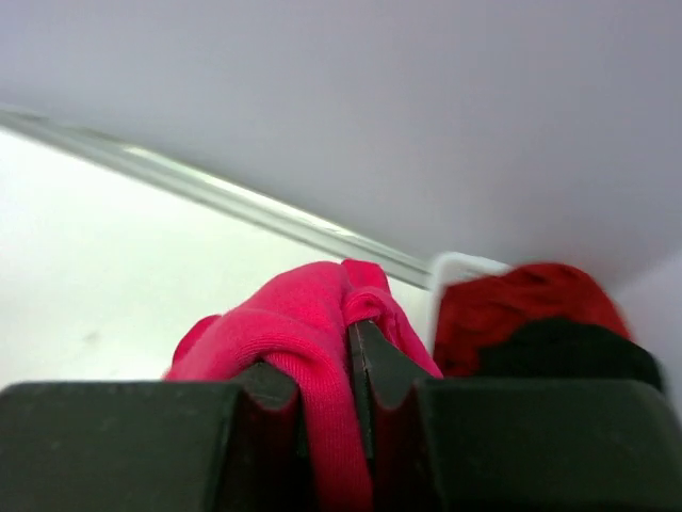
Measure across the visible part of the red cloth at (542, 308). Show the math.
Actual span ≈ 22.8 cm
Endpoints: (436, 334), (605, 294)
Span in the image = √((605 − 436)² + (334 − 294)²) = 174 px
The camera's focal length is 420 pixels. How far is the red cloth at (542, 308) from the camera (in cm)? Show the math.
Depth = focal length × actual span / span in the image = 420 × 22.8 / 174 = 55.0 cm
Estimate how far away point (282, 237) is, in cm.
69.2
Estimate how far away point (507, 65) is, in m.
0.392
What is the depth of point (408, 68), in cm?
42.6
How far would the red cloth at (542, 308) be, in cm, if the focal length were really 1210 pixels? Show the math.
Depth = focal length × actual span / span in the image = 1210 × 22.8 / 174 = 158.6 cm
